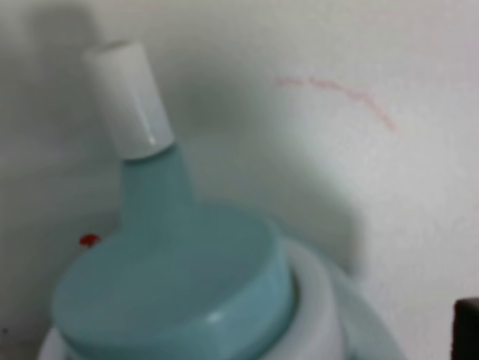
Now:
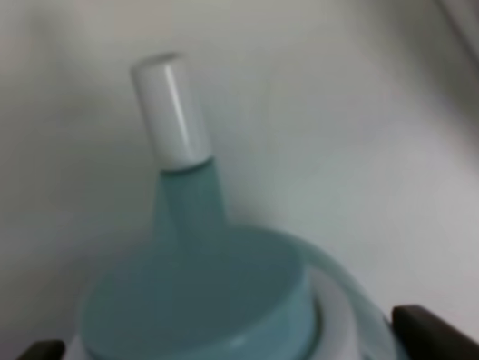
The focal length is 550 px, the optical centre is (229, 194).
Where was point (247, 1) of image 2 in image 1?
out of view
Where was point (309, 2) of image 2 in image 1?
out of view
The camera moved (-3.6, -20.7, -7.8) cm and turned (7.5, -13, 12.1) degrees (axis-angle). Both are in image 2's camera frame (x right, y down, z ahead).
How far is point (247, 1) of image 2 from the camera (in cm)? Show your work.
Same point in image 1: out of view, so can't triangulate
Depth by eye ≈ 12.8 cm
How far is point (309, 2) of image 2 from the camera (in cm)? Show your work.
Same point in image 1: out of view, so can't triangulate
Depth by eye ≈ 12.9 cm
